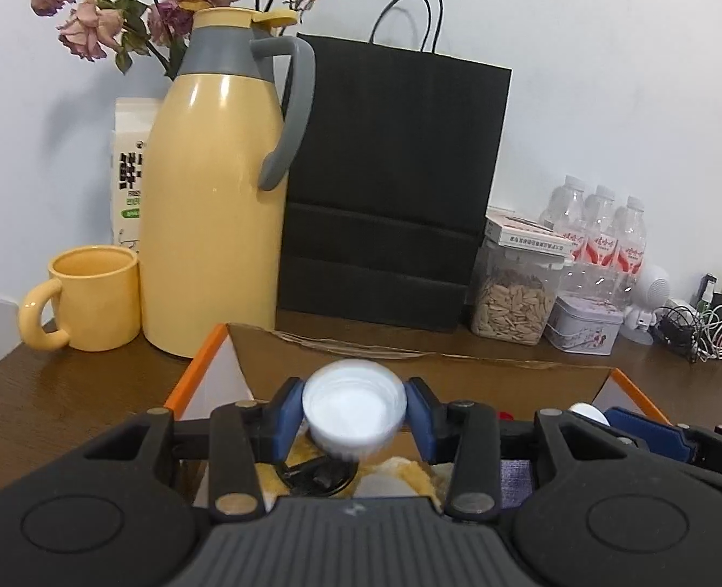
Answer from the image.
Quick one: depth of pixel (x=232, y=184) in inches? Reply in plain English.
The distance from the camera to pixel (x=232, y=184) is 11.9 inches.

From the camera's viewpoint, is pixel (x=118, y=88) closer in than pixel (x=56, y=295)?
No

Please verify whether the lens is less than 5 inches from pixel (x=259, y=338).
No

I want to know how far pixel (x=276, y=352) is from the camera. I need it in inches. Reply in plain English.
The depth at pixel (x=276, y=352) is 11.1 inches.

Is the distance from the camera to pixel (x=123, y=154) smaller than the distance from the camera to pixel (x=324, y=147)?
Yes

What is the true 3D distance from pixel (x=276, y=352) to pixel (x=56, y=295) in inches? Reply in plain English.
The distance from pixel (x=276, y=352) to pixel (x=56, y=295) is 8.4 inches.

